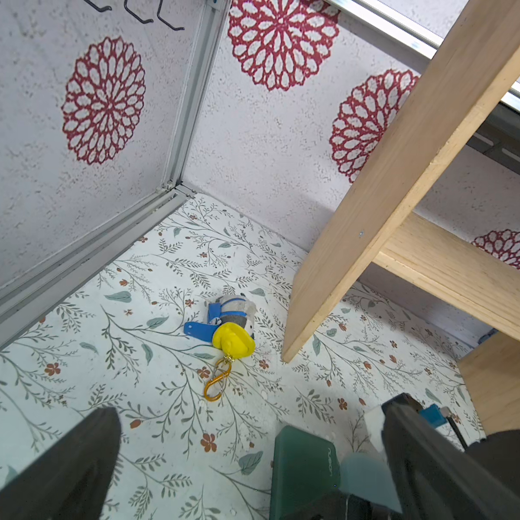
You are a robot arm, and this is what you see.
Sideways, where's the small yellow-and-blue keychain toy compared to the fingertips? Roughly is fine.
Left by 44 mm

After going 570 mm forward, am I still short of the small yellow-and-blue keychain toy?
No

